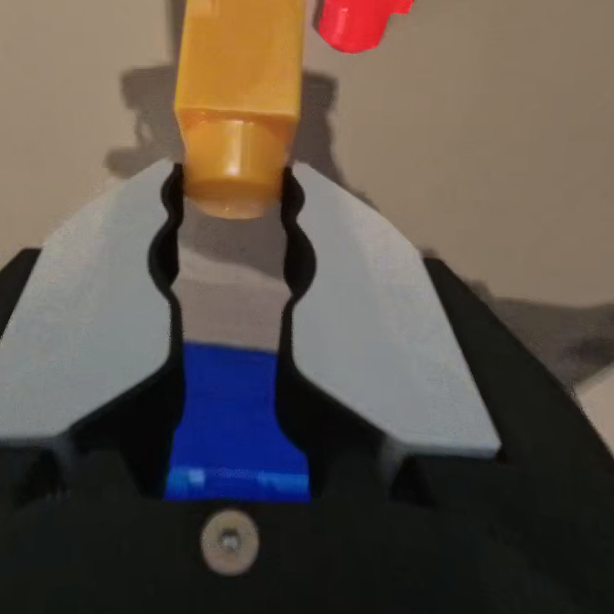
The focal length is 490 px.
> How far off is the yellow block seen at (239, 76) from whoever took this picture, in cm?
About 10.9 centimetres
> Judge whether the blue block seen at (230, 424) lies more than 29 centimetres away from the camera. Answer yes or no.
Yes
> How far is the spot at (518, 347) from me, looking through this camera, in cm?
About 8.5 centimetres
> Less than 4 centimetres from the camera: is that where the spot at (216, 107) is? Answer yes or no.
No
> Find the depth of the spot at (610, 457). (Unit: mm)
About 74 millimetres
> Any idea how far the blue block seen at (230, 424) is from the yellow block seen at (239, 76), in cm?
About 30.6 centimetres
